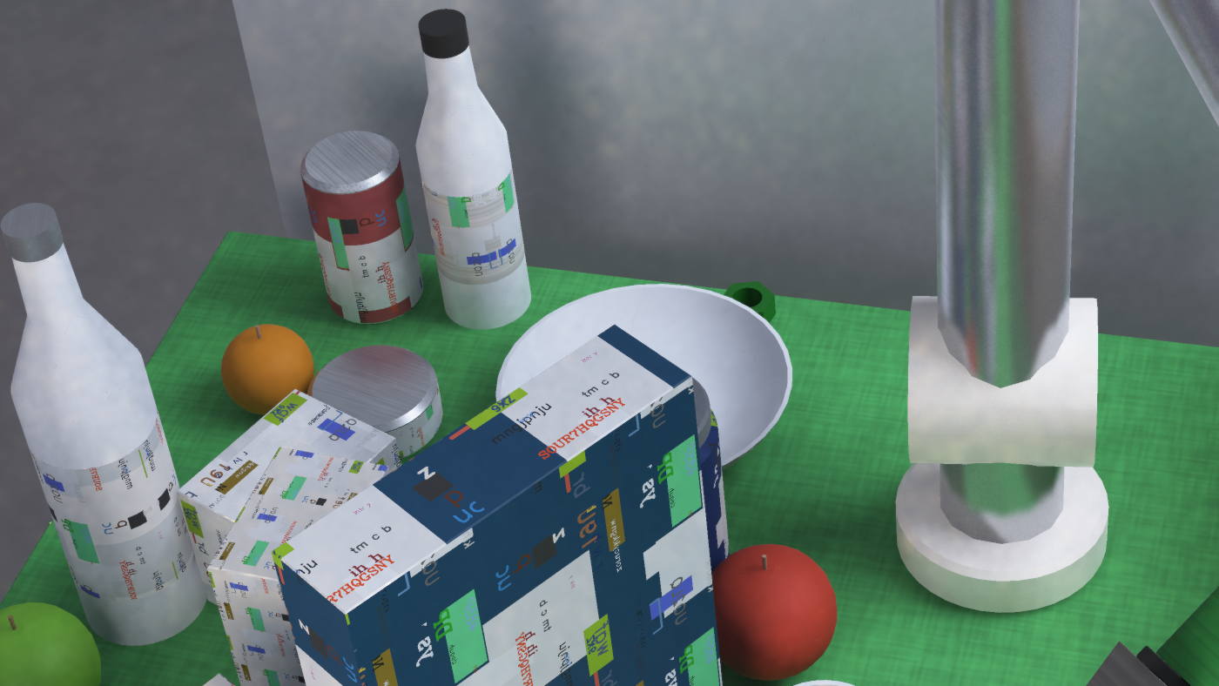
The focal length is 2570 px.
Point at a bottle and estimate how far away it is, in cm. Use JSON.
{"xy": [98, 448], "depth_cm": 144.8}
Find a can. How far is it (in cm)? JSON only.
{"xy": [362, 226], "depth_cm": 169.6}
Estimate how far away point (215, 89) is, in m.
3.31
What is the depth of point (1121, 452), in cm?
160.0
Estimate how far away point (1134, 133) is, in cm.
169.2
